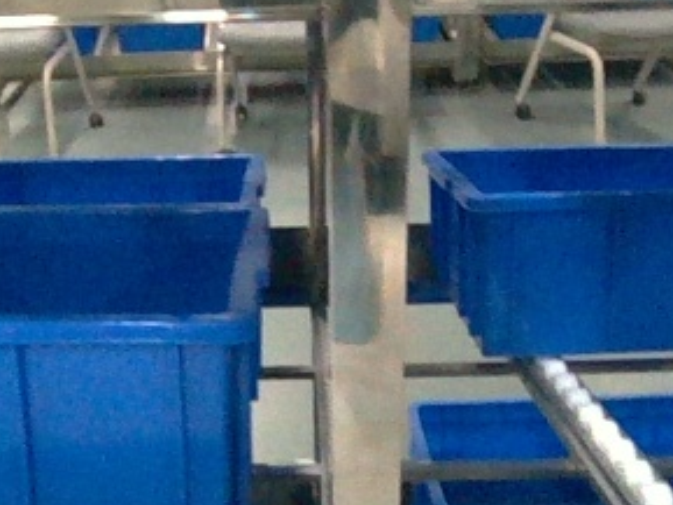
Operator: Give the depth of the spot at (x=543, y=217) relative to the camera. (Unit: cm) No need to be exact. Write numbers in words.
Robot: ninety-three centimetres
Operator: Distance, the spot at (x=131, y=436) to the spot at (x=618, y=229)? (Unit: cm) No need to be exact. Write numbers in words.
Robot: fifty-six centimetres
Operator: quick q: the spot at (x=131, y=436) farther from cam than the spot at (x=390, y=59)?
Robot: yes
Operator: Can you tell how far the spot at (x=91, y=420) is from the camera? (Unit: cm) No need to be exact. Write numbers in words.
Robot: fifty-eight centimetres
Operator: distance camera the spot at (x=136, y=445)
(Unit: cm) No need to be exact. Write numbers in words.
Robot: fifty-nine centimetres
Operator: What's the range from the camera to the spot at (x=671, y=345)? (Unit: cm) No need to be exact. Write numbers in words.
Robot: ninety-nine centimetres
